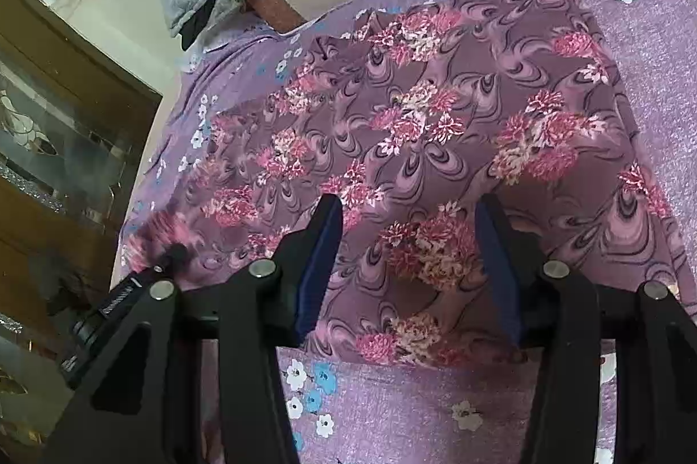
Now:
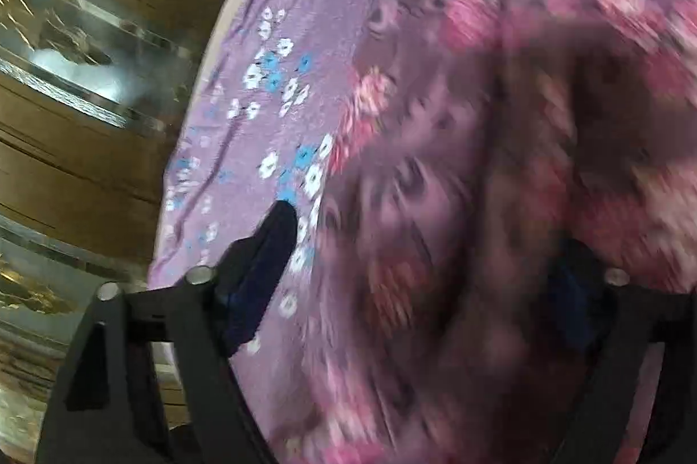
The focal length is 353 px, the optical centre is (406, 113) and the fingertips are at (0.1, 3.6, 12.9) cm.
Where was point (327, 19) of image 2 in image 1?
[250, 95]
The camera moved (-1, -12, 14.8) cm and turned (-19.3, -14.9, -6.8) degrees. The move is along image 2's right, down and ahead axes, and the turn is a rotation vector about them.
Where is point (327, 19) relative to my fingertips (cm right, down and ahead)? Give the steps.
Match in image 1: (250, 95)
Lens distortion: small
Without the rotation = (250, 95) rotated by (19.3, 14.9, 6.8) degrees = (353, -39)
Shift in y = -39 - 19 = -58 px
Pixels from centre = -39 - 113 = -152 px
Depth = (focal length * move down - pixels from centre * move ahead) / shift = (353 * (-12) - (-152) * 14.8) / (-58) = (-4236 - (-2249.6)) / (-58) = -1986.4 / (-58) = 34.2 cm
Right of the camera ≈ -8.0 cm
Down from the camera ≈ -9.5 cm
From the fingertips = (right, down, depth) - fingertips = (-8.0, -9.5, 34.2) - (0.1, 3.6, 12.9) = (-8.1, -13.1, 21.3) cm
Between the fingers? no
